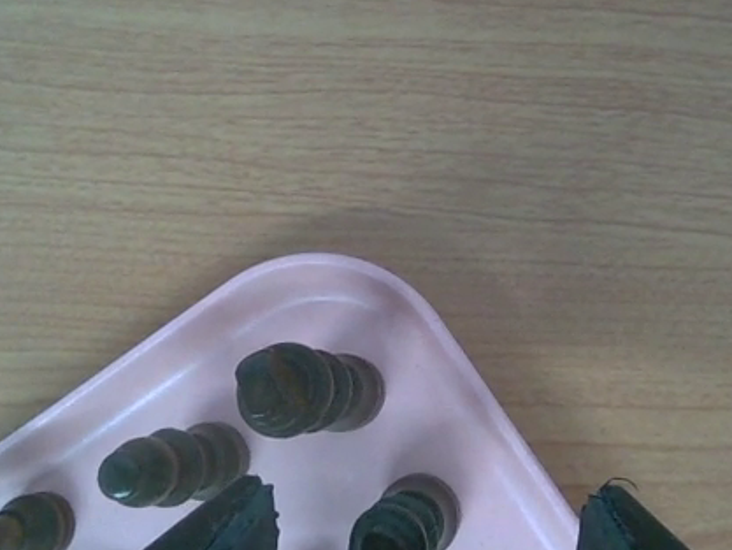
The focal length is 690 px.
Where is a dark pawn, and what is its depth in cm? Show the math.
Position in the image: (297, 389)
Edge pixels: (309, 348), (309, 431)
Apparent size = 431 − 348 = 83 px
True size ≈ 1.4 cm
Depth = focal length × true size ÷ apparent size = 690 × 1.4 ÷ 83 = 11.6 cm
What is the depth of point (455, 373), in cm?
15.1
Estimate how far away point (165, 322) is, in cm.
17.1
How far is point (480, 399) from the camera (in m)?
0.145
